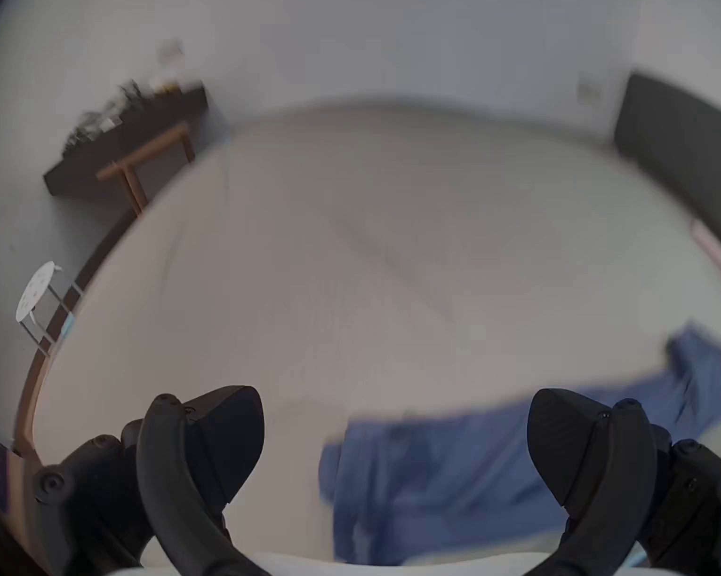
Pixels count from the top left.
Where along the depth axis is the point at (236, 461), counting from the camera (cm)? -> It's 7.4cm away.
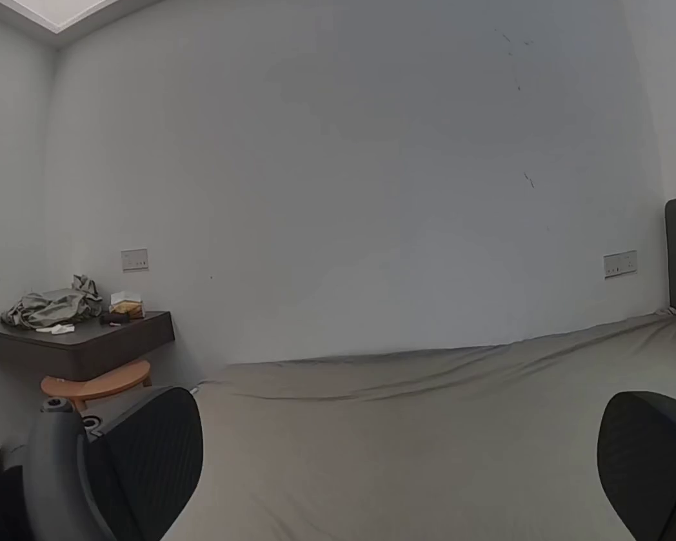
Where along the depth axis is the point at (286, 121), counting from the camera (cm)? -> It's 142.9cm away.
